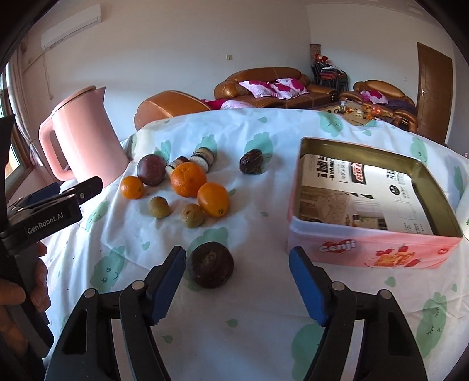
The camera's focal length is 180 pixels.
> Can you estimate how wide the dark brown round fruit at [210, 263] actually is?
0.035 m
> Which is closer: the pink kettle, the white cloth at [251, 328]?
the white cloth
